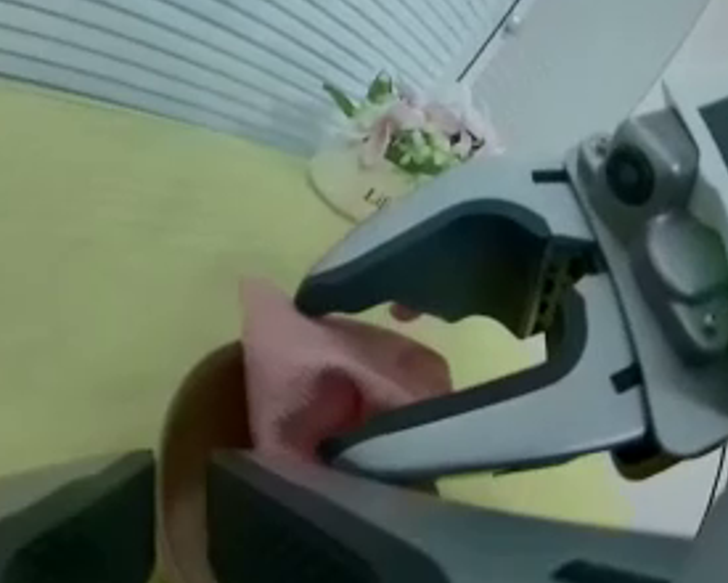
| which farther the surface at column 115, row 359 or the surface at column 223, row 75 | The surface at column 223, row 75 |
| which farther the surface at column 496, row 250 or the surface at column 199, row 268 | The surface at column 199, row 268 |
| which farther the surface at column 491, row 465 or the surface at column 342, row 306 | The surface at column 342, row 306 |
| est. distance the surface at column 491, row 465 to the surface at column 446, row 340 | 29.1cm |
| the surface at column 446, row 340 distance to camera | 41.3cm |
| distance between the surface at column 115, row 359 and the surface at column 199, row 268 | 9.2cm |
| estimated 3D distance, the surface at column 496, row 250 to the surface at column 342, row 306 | 6.7cm |
